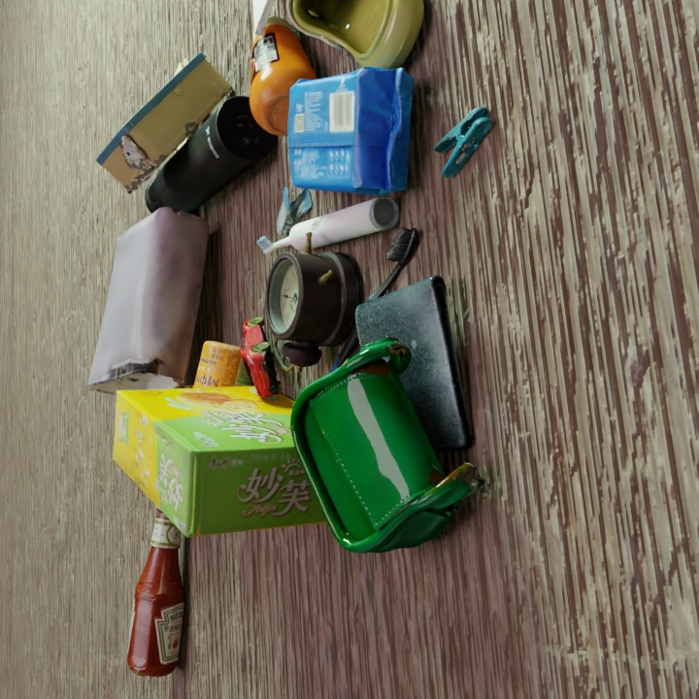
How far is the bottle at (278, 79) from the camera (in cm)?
84.7
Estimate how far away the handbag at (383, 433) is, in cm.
62.3
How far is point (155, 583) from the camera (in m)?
1.021
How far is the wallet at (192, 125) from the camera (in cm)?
112.7
